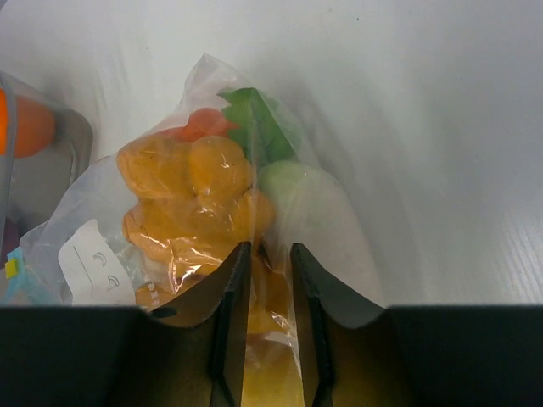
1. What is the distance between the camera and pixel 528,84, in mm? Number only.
156
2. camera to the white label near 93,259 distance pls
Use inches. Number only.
6.7
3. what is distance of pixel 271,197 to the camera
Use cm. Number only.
14.2
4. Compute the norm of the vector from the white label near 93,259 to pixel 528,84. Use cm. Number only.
23.0
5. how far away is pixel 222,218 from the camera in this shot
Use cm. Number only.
13.8
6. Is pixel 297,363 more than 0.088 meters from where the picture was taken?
yes
